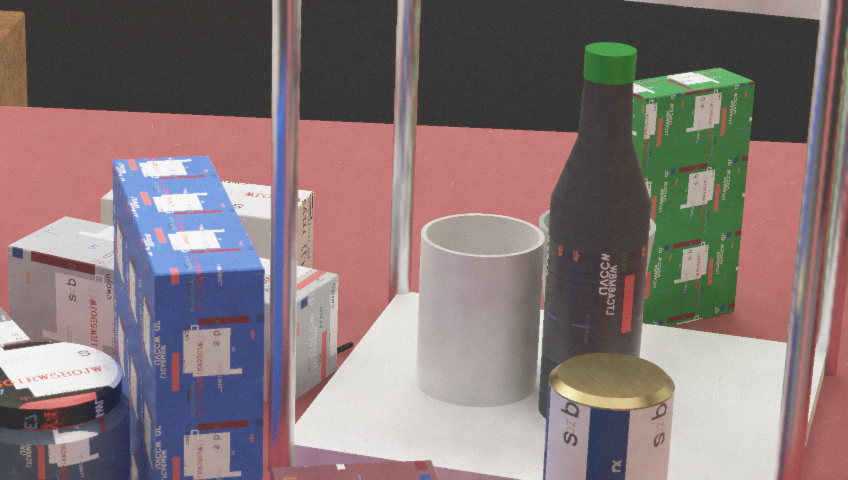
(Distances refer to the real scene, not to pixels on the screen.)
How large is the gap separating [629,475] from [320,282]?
1.087 ft

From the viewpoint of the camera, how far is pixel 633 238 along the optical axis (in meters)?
1.29

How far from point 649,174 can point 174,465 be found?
19.60 inches

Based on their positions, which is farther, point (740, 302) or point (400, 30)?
point (740, 302)

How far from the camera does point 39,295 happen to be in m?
1.44

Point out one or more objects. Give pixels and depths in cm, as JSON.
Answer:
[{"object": "bottle", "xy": [597, 225], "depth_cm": 127.8}, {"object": "mug", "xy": [479, 309], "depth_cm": 132.8}]

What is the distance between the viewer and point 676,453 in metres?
1.30

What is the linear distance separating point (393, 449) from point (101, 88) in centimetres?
289.8

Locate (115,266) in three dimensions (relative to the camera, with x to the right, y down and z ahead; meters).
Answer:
(-0.172, 0.015, 1.219)

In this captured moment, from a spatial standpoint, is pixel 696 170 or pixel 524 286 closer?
pixel 524 286

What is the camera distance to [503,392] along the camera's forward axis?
1.35m

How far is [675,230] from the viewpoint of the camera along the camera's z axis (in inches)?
59.03

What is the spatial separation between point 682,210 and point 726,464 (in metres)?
0.26

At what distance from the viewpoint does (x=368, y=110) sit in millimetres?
4099

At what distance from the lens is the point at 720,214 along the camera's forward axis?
1517mm

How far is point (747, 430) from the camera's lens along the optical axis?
52.49 inches

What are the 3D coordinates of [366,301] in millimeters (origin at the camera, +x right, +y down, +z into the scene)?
(-41, 44, 1551)

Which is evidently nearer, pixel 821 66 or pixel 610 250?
pixel 821 66
